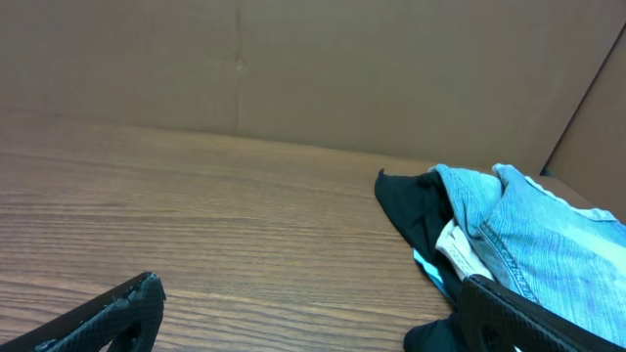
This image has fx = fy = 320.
0.3 meters: is the cardboard wall at (292, 59) farther than that from the camera? Answer yes or no. Yes
When you look at this photo, can you tell me which of the two, the black cloth at (438, 335) or the surface at (525, 78), is positioned farther away from the camera that took it? The surface at (525, 78)
From the camera's point of view, is the surface at (441, 289) more than 0.1 meters away? Answer yes or no. Yes
From the camera, how far is the surface at (427, 34)? Roughly 0.536 meters
nearer the camera? the surface at (59, 44) or the surface at (426, 211) The surface at (426, 211)
What's the camera depth reading for the surface at (266, 172)? Roughly 0.508 meters
Checking: how far is the surface at (218, 283) from my camera right now? Roughly 0.306 meters
